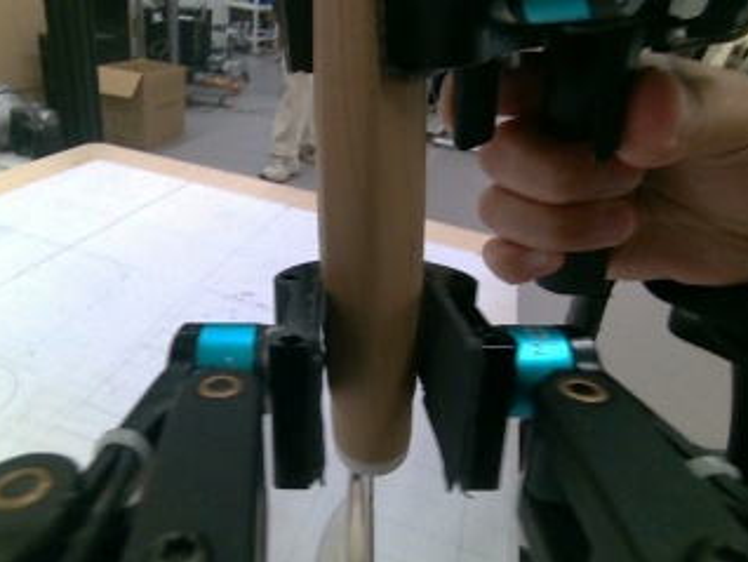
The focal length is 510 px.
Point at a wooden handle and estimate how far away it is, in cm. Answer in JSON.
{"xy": [368, 102], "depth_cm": 7.8}
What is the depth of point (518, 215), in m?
0.162
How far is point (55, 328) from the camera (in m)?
0.342
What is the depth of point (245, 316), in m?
0.378
